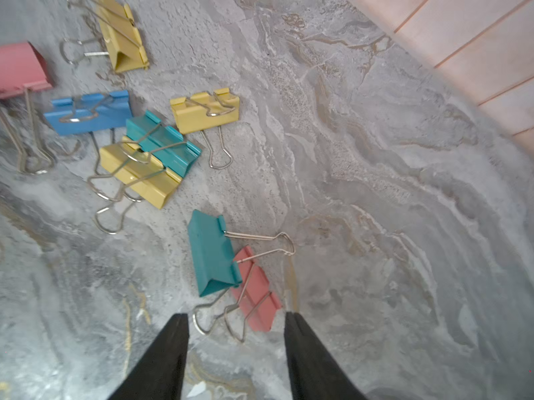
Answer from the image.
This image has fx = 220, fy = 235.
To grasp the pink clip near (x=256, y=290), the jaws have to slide right.
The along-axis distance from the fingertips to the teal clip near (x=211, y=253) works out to 5.0 cm.
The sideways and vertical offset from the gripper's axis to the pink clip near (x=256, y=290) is 1.2 cm right and 4.6 cm down.
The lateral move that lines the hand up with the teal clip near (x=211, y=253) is 1.8 cm left.
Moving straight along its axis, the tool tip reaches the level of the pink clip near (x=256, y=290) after 5.8 cm.
